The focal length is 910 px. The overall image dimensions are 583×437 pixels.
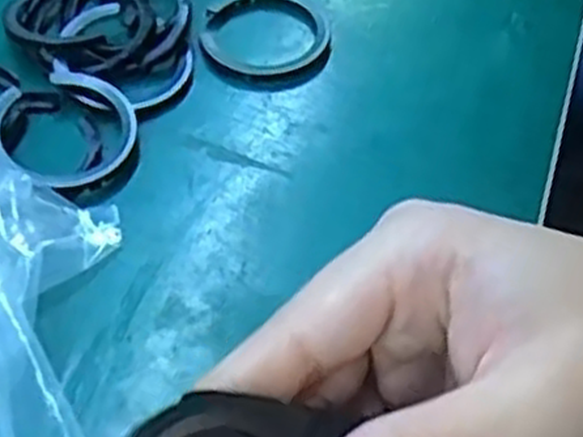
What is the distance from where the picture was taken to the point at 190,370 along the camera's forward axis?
0.272 m

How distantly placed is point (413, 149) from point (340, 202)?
3.6cm

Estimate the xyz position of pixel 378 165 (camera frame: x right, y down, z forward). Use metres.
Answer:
(0.031, -0.019, 0.324)

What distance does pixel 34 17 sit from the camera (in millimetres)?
359

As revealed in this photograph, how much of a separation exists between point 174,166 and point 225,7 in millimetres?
83

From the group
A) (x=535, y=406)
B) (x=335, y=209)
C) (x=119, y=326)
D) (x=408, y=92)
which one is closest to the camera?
(x=535, y=406)

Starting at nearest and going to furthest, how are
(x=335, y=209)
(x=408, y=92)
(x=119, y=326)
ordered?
1. (x=119, y=326)
2. (x=335, y=209)
3. (x=408, y=92)

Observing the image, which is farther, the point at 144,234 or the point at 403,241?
the point at 144,234

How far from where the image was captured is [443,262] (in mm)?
201

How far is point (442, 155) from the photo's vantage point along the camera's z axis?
12.92 inches

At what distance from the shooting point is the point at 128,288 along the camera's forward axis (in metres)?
0.289

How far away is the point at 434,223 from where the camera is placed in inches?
8.19

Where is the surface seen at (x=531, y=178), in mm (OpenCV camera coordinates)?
(85, -14, 322)

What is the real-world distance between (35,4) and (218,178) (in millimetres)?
110

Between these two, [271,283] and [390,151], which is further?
[390,151]

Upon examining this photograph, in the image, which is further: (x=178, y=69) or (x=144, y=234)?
(x=178, y=69)

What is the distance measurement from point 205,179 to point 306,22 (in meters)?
0.088

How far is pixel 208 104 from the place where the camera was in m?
0.339

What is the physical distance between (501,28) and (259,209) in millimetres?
133

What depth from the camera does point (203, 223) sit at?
0.306m

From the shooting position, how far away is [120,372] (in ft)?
0.884

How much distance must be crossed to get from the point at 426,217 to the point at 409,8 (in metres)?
0.178

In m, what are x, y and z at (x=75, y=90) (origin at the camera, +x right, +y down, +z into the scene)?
(-0.078, -0.046, 0.333)
